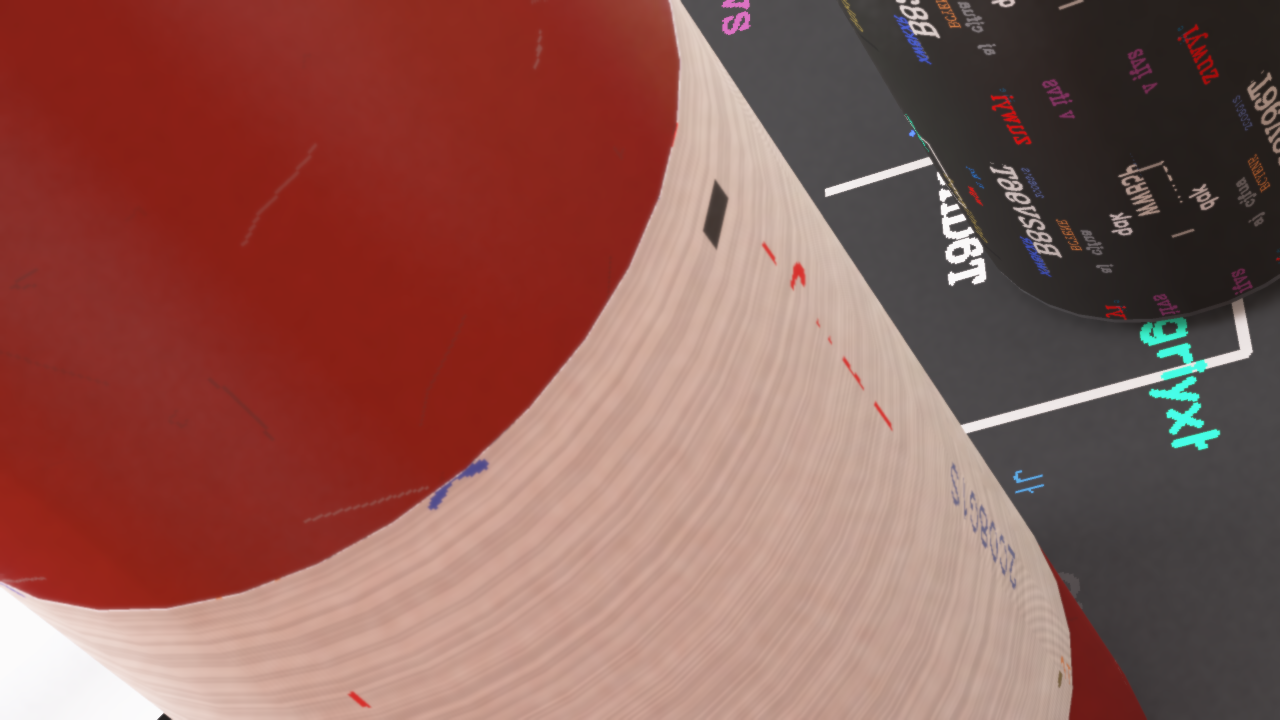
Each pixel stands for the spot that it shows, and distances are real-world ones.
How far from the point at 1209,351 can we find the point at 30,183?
23.6cm

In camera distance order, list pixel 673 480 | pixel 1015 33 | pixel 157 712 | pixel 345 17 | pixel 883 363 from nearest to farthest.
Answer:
pixel 345 17 < pixel 673 480 < pixel 883 363 < pixel 1015 33 < pixel 157 712

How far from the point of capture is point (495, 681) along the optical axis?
0.797 feet

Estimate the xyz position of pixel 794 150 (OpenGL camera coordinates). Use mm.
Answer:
(26, 36, -443)

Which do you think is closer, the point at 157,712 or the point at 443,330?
the point at 443,330

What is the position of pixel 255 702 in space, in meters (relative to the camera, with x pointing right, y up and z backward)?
(-0.036, -0.032, -0.244)

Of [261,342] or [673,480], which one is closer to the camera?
[261,342]

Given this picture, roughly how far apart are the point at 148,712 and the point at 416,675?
186 millimetres

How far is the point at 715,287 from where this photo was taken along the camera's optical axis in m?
0.239

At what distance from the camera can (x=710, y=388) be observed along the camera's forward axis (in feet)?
0.788

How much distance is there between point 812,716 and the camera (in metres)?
0.269

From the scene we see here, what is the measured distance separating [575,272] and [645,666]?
4.7cm

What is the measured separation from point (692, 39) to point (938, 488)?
0.065m

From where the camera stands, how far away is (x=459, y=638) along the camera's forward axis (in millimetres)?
237

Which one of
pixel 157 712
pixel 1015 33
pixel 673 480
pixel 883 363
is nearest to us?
pixel 673 480

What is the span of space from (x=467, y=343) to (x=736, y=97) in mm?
53

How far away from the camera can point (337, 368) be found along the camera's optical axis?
20.9 cm

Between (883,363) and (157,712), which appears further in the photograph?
(157,712)

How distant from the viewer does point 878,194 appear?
1.410 feet

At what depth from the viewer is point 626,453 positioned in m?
0.234

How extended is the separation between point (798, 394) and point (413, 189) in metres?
0.061

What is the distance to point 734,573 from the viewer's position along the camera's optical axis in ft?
0.824

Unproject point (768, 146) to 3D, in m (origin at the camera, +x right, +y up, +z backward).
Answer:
(0.013, 0.021, -0.262)
